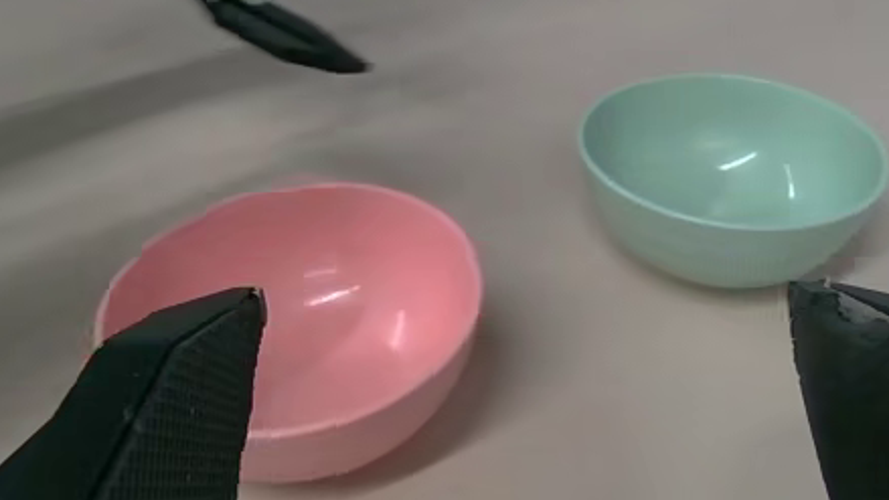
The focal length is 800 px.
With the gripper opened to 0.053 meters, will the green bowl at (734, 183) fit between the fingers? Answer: No.
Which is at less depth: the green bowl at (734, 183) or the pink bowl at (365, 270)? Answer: pink bowl
